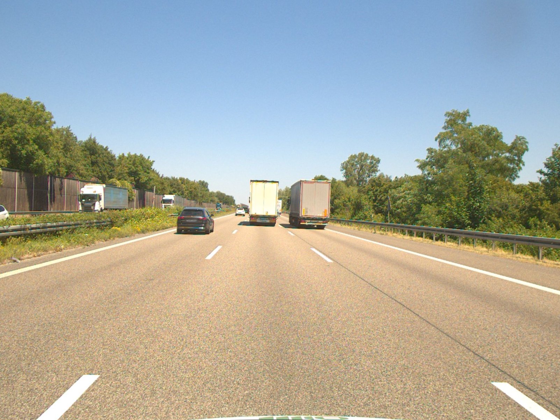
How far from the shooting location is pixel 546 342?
6811 mm

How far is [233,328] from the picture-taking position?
717cm

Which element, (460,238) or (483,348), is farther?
(460,238)

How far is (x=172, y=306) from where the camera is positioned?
8.78 metres

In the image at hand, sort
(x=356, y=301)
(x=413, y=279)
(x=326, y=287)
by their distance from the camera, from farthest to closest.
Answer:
1. (x=413, y=279)
2. (x=326, y=287)
3. (x=356, y=301)

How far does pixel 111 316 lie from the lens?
800 centimetres

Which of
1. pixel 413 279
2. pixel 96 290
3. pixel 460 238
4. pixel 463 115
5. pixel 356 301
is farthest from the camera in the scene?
pixel 463 115

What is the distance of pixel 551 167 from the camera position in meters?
29.3

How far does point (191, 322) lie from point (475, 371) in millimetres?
3761

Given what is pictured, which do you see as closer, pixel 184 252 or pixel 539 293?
pixel 539 293

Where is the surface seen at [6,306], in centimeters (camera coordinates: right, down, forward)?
(-423, 142, 870)

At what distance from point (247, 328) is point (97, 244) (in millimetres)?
17009

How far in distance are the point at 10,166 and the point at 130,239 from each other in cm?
4779

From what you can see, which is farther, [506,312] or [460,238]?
[460,238]

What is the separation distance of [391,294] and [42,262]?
32.1ft

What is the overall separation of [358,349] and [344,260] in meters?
11.4

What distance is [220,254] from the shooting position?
1871 cm

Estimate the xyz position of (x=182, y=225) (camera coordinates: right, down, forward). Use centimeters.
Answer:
(-516, 77, 2994)

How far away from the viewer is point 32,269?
13.5 metres

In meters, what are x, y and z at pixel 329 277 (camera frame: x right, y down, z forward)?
(1.14, 1.48, 13.05)

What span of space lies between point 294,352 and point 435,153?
126 ft

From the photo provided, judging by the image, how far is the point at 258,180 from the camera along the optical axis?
5034 centimetres

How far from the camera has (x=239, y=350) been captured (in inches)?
242
